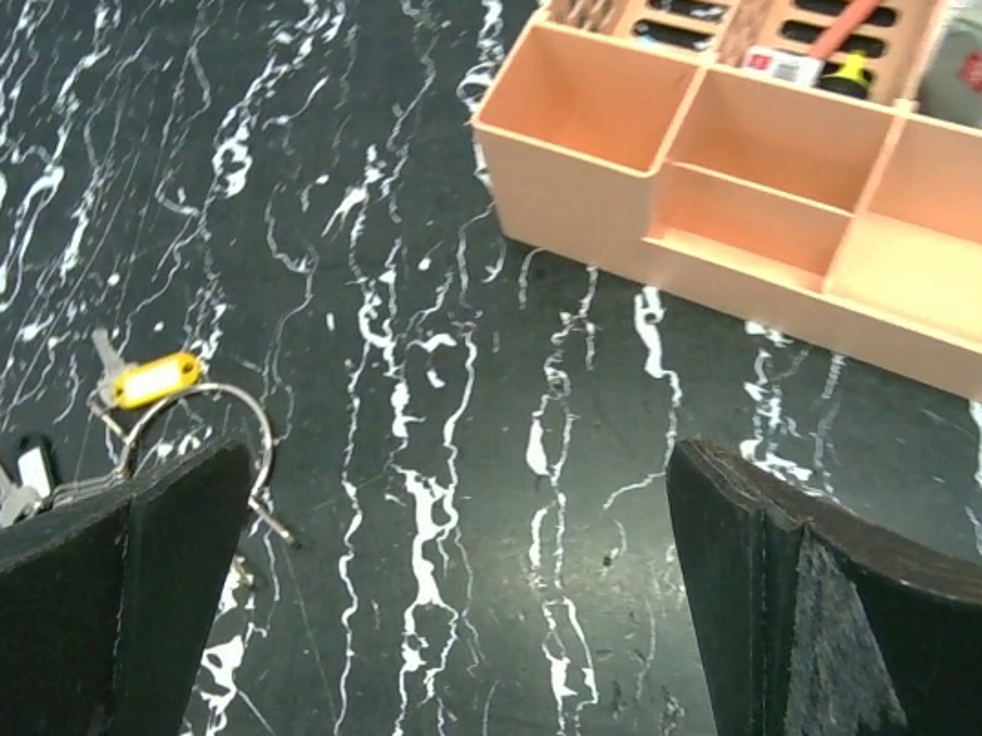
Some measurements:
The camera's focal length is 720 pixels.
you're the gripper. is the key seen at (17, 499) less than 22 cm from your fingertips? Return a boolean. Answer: false
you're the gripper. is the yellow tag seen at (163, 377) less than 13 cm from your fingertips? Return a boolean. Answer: false
